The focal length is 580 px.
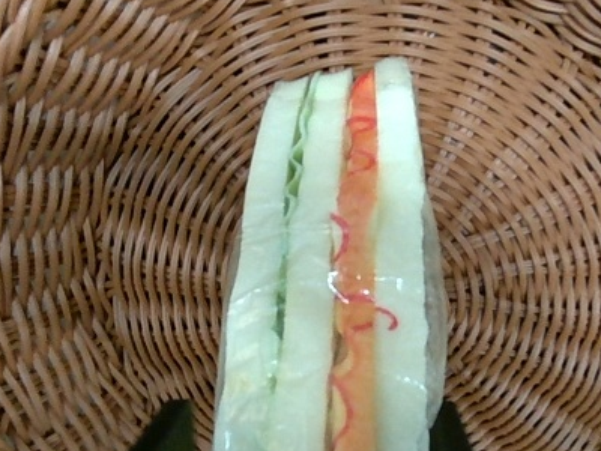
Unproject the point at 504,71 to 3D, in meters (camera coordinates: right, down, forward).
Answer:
(0.070, -0.053, 0.195)

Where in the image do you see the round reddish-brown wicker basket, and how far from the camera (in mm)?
[594,172], 196 mm

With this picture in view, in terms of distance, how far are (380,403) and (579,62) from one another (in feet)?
0.449

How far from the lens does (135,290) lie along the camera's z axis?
23.6cm

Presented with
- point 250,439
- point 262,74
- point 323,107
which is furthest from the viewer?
point 262,74

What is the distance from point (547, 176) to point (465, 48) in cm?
5.3

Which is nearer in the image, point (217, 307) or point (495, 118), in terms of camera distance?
point (495, 118)

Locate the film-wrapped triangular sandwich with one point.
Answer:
(331, 319)

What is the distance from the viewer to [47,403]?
22.3 cm

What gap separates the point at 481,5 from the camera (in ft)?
0.630

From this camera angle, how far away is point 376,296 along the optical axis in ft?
0.465

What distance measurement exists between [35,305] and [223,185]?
8.1cm

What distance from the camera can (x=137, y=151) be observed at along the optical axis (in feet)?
0.730

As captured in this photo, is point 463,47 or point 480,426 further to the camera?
point 480,426

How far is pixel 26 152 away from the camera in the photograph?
200 millimetres

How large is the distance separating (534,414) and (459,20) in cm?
15.1

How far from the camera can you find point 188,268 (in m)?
0.227

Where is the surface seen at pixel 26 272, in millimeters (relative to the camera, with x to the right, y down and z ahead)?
(-96, 17, 214)

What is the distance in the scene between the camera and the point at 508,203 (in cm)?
20.3
